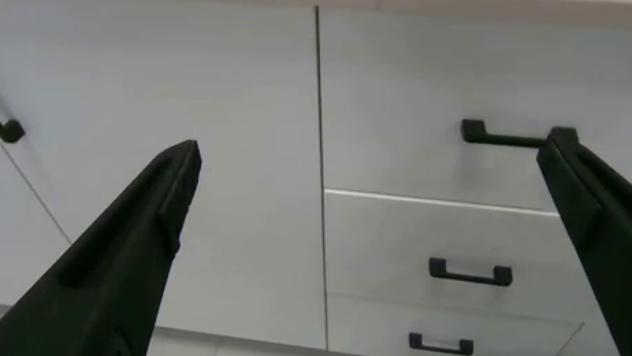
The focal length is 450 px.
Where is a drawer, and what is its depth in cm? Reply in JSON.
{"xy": [371, 325], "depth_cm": 70.4}
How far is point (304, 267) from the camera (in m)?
0.62
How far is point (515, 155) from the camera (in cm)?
45.3
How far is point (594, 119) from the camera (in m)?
0.42
